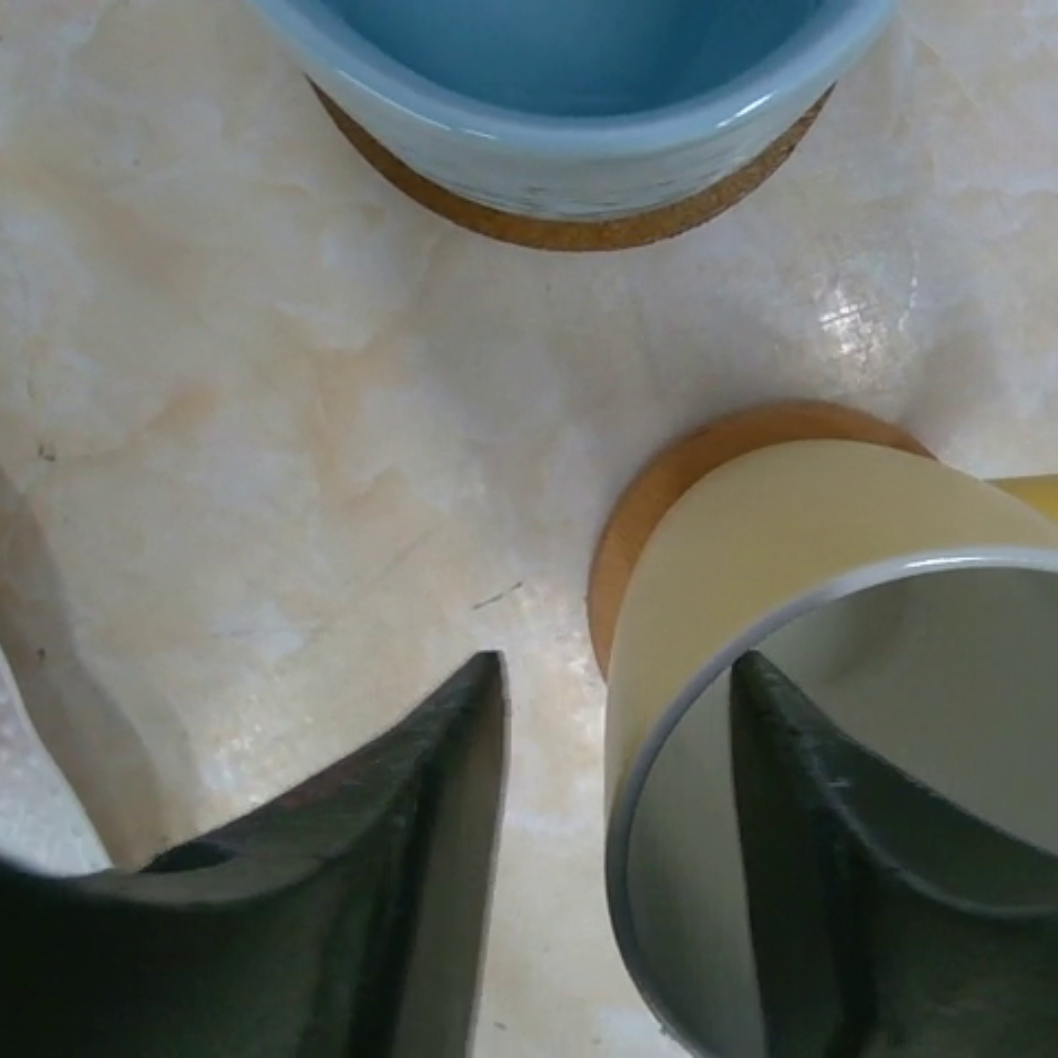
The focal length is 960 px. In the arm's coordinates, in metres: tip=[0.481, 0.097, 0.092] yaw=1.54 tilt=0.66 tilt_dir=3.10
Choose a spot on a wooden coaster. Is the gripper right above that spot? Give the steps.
Wooden coaster: at (796, 419)
Going straight down, the gripper lands at: (618, 667)
Error right in the image: about 0.038 m
Error up in the image: about 0.033 m
Image right, in the arm's axes = (cos(yaw), sin(yaw)) = (cos(1.54), sin(1.54)) = (0.031, 1.000)
Image up, in the arm's axes = (-sin(yaw), cos(yaw)) = (-1.000, 0.031)
Move = error right * image right + error up * image up = 0.038 * (0.031, 1.000) + 0.033 * (-1.000, 0.031) = (-0.032, 0.039) m
Goal = tip + move = (0.481, 0.097) + (-0.032, 0.039) = (0.449, 0.136) m
Length of the move = sqrt((-0.032)^2 + 0.039^2) = 0.050 m
Lined up (within 0.02 m)? 0.050 >= 0.02, so no
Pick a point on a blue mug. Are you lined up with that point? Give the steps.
Blue mug: at (613, 120)
Going straight down, the gripper lands at: (618, 667)
Error right in the image: about 0.000 m
Error up in the image: about 0.074 m
Image right, in the arm's axes = (cos(yaw), sin(yaw)) = (cos(1.54), sin(1.54)) = (0.031, 1.000)
Image up, in the arm's axes = (-sin(yaw), cos(yaw)) = (-1.000, 0.031)
Move = error right * image right + error up * image up = 0.000 * (0.031, 1.000) + 0.074 * (-1.000, 0.031) = (-0.074, 0.002) m
Goal = tip + move = (0.481, 0.097) + (-0.074, 0.002) = (0.407, 0.099) m
Length of the move = sqrt((-0.074)^2 + 0.002^2) = 0.074 m
Lined up (within 0.02 m)? 0.074 >= 0.02, so no
